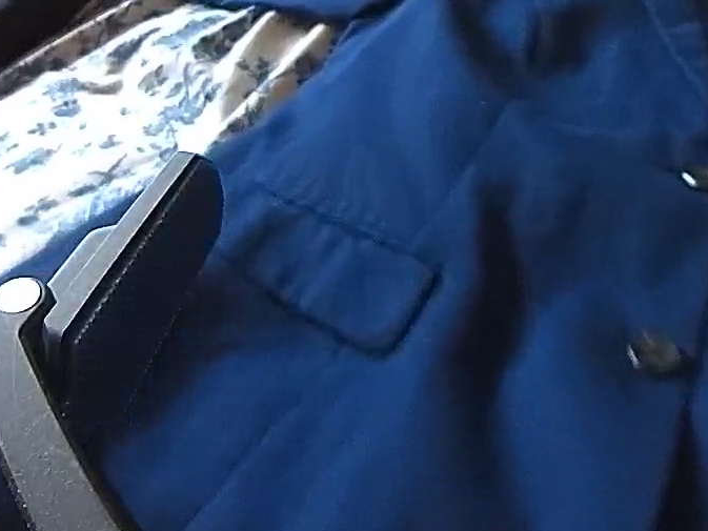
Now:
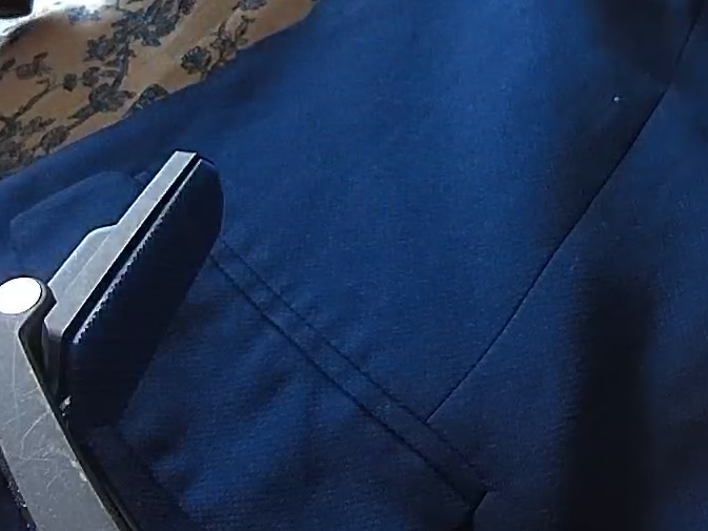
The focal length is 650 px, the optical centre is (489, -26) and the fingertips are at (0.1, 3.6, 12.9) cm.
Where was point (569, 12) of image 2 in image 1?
[454, 67]
